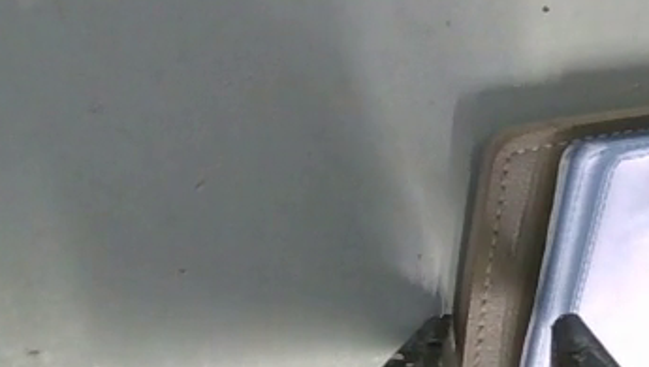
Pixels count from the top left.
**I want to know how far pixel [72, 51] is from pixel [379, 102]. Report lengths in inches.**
Just about 1.6 in.

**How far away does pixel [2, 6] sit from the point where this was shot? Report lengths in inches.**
3.8 in from the camera.

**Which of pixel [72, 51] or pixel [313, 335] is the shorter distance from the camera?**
Pixel [72, 51] is closest.

